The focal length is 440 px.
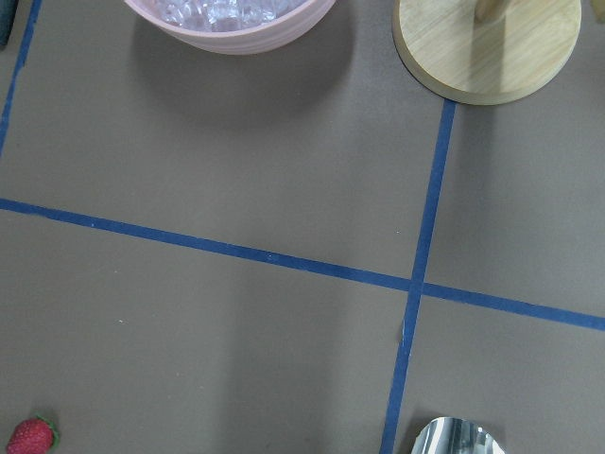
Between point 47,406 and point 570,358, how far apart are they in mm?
441

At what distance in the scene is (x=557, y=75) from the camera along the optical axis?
36.4 cm

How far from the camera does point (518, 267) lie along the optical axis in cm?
35.3

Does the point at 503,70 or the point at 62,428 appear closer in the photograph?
the point at 503,70

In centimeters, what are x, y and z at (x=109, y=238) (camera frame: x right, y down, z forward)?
(-17.5, 1.2, 39.4)

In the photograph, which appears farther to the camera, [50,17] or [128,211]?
[50,17]

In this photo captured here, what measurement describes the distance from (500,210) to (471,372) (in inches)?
5.23

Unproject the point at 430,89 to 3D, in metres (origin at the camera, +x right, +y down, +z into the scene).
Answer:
(0.108, -0.116, 0.373)

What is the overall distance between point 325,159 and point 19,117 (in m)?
0.296

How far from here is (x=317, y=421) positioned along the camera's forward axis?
35.9 centimetres

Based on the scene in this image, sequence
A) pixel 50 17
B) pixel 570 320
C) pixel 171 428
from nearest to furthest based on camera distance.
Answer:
pixel 570 320
pixel 171 428
pixel 50 17

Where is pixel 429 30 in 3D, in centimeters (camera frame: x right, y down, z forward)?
(10.6, -16.3, 36.6)

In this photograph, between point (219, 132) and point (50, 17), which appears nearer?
point (219, 132)

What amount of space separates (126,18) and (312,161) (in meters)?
0.228

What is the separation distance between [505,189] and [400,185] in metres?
0.085

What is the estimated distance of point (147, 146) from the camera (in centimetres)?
39.9

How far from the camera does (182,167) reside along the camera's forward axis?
0.393 meters

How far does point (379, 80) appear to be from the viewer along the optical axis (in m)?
0.381

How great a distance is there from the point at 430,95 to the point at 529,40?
88 millimetres

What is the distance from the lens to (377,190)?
0.372 metres

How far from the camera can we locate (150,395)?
376mm

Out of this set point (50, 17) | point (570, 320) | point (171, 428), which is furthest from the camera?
point (50, 17)

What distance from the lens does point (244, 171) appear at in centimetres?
38.6
